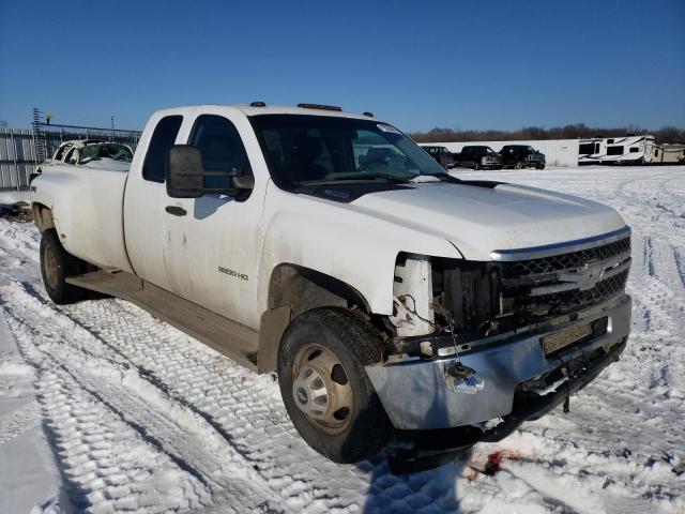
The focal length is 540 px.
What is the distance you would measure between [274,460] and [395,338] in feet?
3.46

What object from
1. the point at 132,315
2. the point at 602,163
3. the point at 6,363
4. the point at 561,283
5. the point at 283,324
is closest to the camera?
the point at 561,283

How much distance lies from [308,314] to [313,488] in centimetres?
91

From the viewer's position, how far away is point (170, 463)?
2982 mm

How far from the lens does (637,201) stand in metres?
14.5

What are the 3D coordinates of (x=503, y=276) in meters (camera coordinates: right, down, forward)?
(0.76, 0.09, 2.54)

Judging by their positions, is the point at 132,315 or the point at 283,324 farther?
the point at 132,315

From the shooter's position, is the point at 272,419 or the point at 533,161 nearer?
the point at 272,419

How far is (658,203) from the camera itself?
45.8 feet

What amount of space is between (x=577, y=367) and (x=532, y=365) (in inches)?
21.7

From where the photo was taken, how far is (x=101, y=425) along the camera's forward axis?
3.39 metres

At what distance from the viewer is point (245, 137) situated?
3.72 metres

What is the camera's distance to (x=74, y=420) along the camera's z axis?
3.45 metres

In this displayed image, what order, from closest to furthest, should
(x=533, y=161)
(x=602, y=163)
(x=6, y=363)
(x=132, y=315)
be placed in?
(x=6, y=363) < (x=132, y=315) < (x=533, y=161) < (x=602, y=163)

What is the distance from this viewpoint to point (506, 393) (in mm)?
2525

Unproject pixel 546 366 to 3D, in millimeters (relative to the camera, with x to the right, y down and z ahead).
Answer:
(1021, 549, 2697)

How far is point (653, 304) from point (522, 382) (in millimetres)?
4010

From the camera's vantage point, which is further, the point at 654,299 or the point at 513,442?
the point at 654,299

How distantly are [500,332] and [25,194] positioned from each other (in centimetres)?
1972

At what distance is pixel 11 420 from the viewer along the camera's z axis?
11.2 feet

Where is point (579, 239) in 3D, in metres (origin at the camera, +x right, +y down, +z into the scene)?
(1.25, -0.09, 2.85)

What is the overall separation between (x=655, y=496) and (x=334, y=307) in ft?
6.24

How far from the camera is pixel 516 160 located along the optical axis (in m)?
34.8
